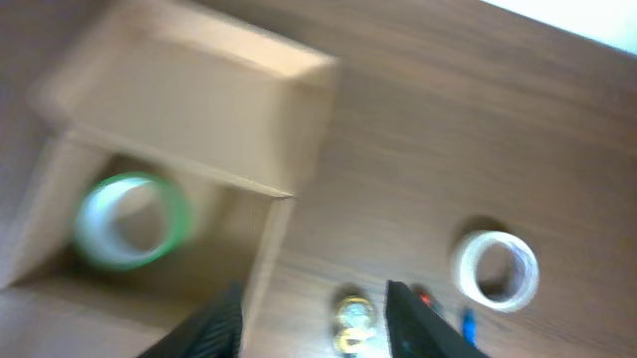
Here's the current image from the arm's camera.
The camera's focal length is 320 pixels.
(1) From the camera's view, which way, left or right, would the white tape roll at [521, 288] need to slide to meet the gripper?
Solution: left
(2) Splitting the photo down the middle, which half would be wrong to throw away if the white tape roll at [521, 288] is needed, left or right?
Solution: right
